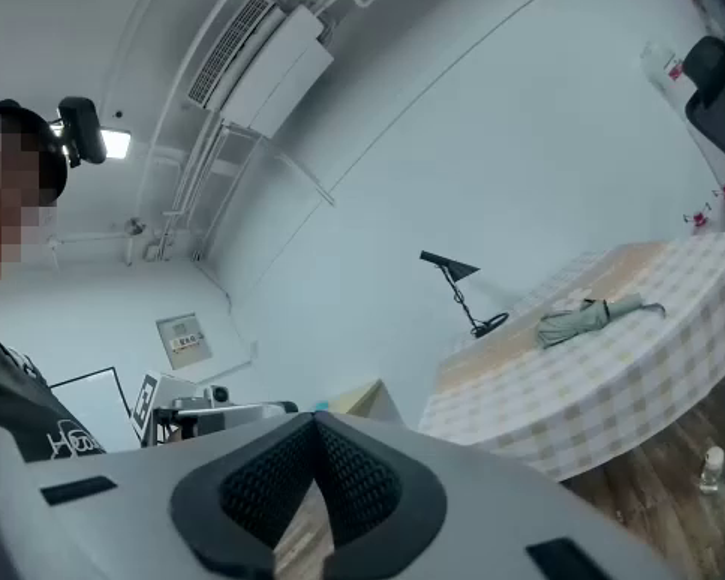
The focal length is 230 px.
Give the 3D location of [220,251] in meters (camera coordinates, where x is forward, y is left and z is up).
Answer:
(2.321, 1.649, 0.486)

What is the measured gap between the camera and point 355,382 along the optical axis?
1.793 metres

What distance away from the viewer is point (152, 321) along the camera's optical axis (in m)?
1.589

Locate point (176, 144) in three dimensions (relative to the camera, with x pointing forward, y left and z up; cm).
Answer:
(138.1, 156.2, 133.9)

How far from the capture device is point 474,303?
4.549ft

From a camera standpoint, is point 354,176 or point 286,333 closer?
point 354,176

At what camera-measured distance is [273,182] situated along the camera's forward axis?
1.894 m

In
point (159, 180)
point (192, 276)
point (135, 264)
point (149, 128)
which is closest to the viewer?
point (149, 128)

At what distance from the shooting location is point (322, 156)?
1.672 meters

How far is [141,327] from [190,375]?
0.679 metres

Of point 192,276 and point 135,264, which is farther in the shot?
point 192,276

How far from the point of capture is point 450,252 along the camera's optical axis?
1.417m

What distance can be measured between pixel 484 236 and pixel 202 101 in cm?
201.9

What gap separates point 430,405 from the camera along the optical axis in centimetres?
73.0

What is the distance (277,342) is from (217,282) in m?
1.165

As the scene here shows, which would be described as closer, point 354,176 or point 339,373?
point 354,176

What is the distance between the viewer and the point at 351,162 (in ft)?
5.217

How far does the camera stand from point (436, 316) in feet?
4.898

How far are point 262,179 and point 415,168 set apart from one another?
1424mm

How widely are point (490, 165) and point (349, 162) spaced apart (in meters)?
0.955

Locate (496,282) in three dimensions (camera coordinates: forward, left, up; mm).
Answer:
(1320, -809, 50)

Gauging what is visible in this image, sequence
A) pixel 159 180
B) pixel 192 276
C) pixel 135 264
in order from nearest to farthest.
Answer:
pixel 159 180 → pixel 135 264 → pixel 192 276

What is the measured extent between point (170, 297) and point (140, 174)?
127.9 cm
